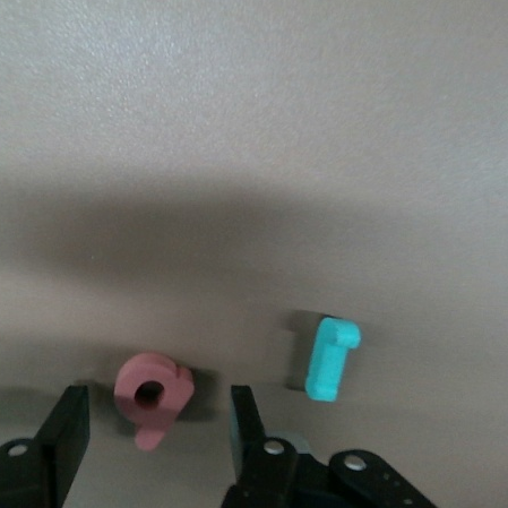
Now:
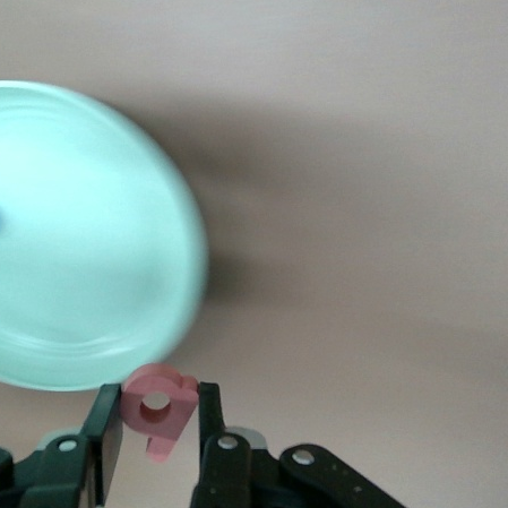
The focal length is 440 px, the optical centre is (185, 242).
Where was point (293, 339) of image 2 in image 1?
out of view
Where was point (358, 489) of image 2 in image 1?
on the gripper
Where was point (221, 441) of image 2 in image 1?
on the gripper
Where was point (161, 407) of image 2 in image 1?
moved
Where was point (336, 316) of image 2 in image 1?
out of view
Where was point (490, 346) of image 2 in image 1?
[4, 366]
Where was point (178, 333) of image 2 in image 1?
out of view
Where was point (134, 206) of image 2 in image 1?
out of view
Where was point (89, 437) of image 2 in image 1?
on the gripper
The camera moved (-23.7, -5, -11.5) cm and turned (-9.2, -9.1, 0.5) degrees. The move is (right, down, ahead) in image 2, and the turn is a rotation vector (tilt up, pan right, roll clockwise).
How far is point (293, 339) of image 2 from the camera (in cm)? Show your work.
Same point in image 1: out of view, so can't triangulate
Estimated depth ≈ 29.5 cm
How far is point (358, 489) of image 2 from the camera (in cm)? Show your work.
Same point in image 1: it moves with the camera, so can't triangulate
Estimated depth ≈ 9.6 cm
